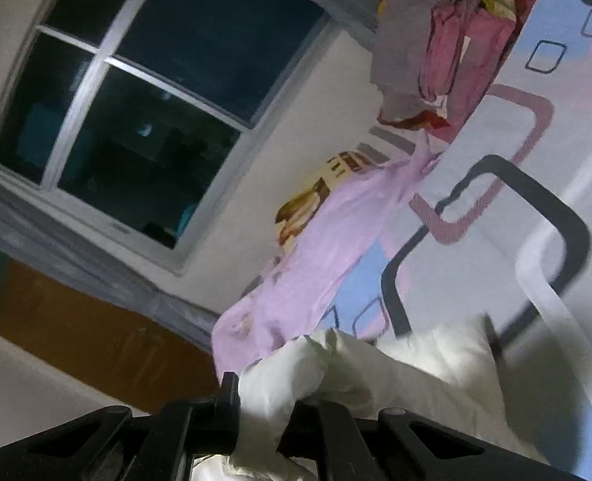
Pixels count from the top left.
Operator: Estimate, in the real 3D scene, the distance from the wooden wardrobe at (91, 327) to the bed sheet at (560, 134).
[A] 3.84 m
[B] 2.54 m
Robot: B
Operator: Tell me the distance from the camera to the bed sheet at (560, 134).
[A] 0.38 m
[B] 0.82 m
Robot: A
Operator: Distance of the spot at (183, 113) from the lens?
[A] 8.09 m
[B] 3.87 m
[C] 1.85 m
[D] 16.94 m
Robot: C
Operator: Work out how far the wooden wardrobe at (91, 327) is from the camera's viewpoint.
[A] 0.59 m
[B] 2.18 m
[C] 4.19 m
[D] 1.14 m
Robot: B
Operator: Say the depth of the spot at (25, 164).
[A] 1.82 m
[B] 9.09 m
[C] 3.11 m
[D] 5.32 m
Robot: A
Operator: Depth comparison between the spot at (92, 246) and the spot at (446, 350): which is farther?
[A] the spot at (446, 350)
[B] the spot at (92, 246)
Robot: B
